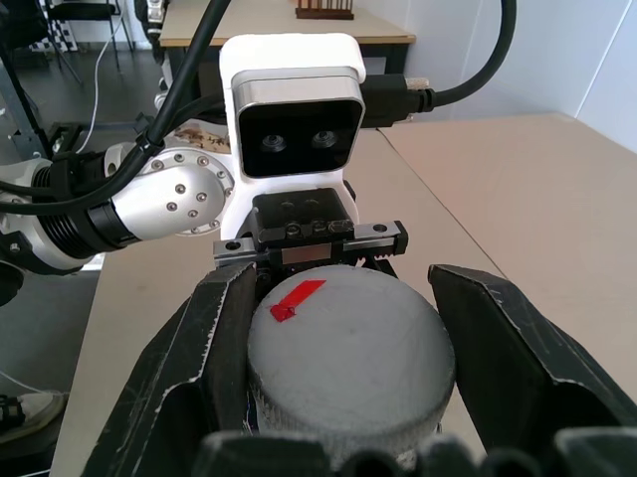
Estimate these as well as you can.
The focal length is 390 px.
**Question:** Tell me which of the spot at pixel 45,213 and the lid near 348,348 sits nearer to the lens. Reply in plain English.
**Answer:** The lid near 348,348 is nearer the lens.

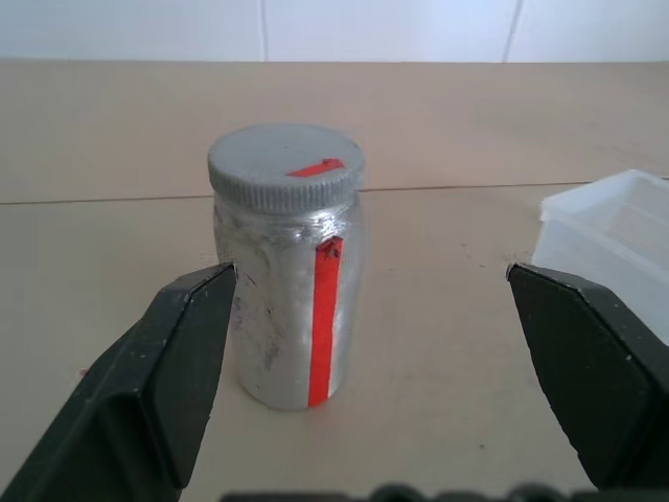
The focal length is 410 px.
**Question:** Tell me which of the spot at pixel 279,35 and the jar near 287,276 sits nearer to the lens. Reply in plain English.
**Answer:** The jar near 287,276 is nearer the lens.

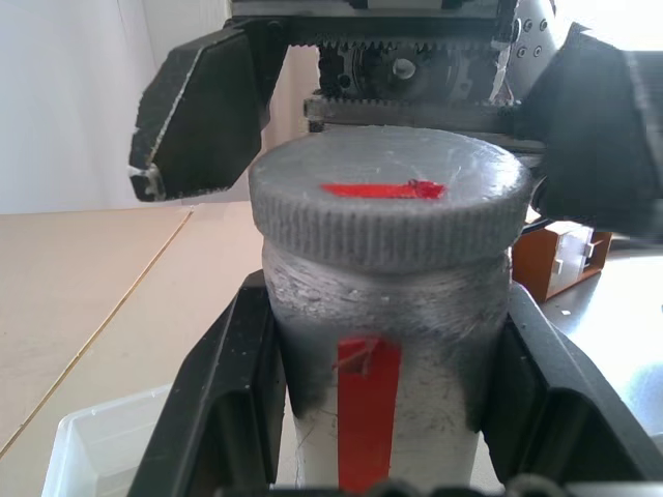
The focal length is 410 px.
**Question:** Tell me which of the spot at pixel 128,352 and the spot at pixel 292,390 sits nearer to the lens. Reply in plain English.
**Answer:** The spot at pixel 292,390 is nearer the lens.

